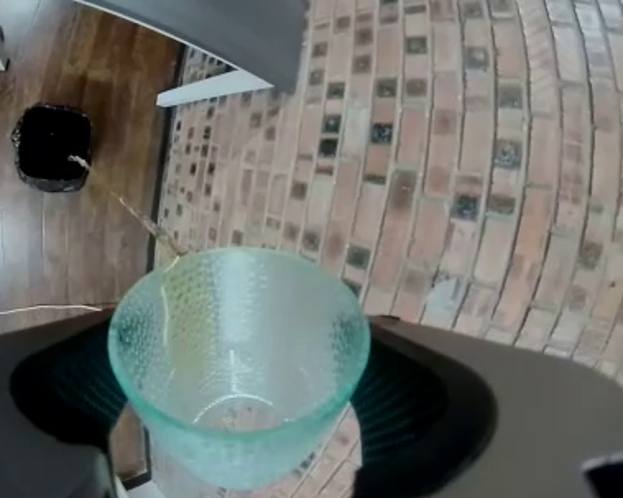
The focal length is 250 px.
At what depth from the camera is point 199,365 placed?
10.0 cm

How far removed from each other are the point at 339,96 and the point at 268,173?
0.269m

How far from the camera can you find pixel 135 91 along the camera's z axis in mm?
730

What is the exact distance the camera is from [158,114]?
0.858m

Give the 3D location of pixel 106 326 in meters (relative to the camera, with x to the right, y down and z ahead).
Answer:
(-0.061, 0.028, 0.061)

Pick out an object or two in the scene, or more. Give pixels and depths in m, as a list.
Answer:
- glassy green cup [237,336]: 0.103 m

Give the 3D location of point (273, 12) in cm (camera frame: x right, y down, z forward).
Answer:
(-5.3, -53.6, 40.8)

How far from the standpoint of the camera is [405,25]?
40.1 centimetres

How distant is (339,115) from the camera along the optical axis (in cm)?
51.6

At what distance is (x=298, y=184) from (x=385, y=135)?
0.232m

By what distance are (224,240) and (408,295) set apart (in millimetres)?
540

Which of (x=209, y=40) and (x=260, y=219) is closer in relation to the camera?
(x=209, y=40)

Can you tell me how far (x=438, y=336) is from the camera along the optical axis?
0.068 metres

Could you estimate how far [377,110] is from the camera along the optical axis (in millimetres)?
474

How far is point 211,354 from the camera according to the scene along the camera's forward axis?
102 millimetres

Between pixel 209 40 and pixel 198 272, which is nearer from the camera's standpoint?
pixel 198 272

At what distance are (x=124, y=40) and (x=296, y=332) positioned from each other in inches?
49.00

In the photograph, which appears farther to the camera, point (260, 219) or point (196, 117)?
point (196, 117)
